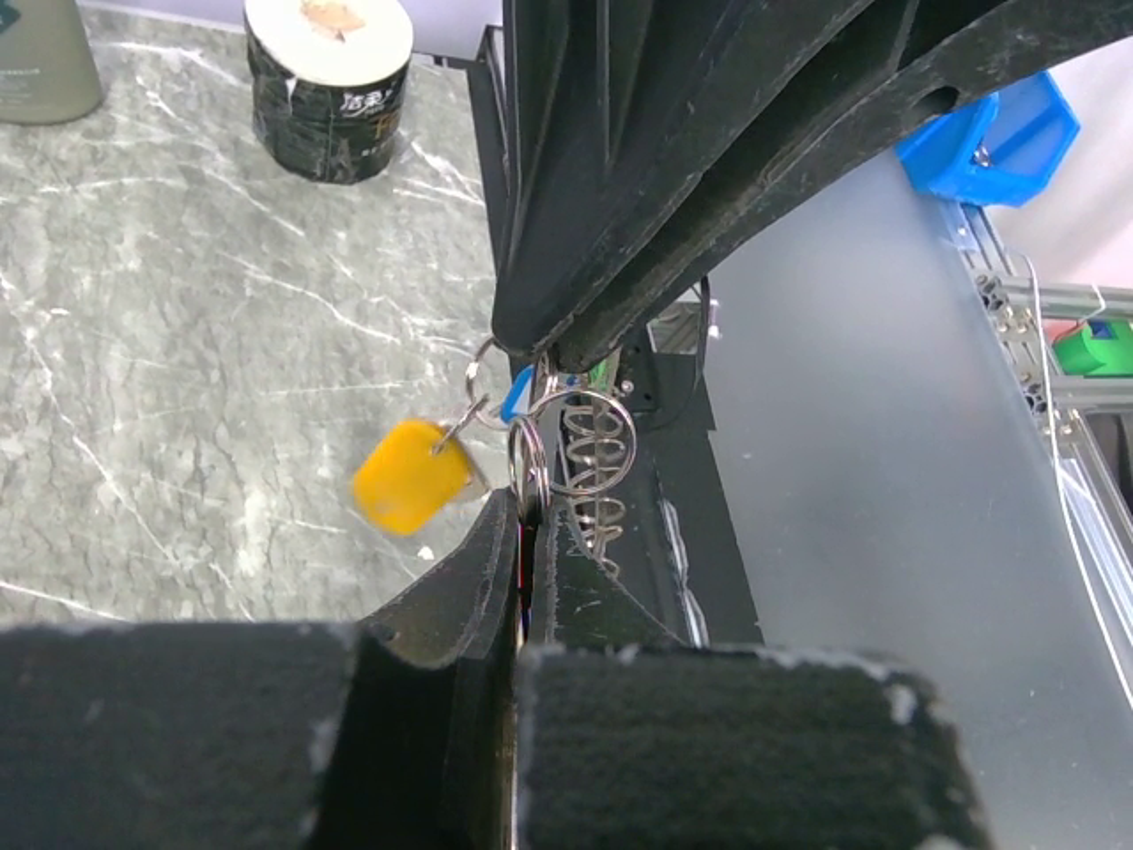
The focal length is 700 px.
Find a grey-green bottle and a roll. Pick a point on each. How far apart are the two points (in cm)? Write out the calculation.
Grey-green bottle: pixel (48, 75), depth ≈ 42.5 cm
Roll: pixel (328, 61), depth ≈ 42.6 cm
Difference across the image ≈ 17.3 cm
Depth difference = 42.6 - 42.5 = 0.1 cm
Total distance = √(difference across the image² + depth difference²) = √(17.3² + 0.1²) = 17.3 cm
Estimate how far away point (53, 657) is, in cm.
3.3
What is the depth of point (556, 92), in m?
0.126
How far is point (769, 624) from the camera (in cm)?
48.9
